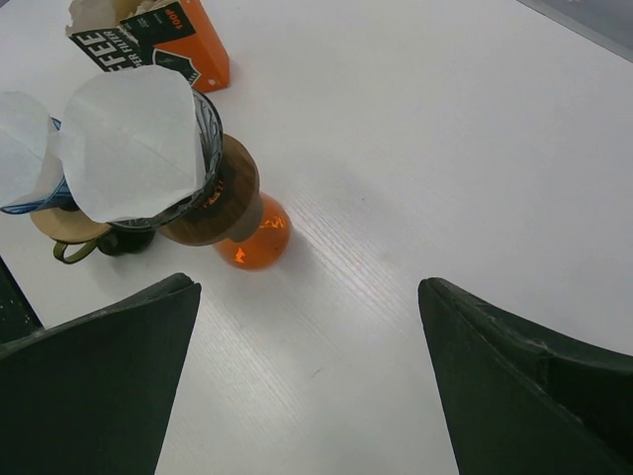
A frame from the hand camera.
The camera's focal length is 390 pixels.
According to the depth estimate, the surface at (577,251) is 38.3 cm from the camera.
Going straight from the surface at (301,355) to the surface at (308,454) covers 9.3 cm.
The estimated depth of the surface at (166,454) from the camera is 40.0 cm.
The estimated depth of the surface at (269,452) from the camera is 38.2 cm.
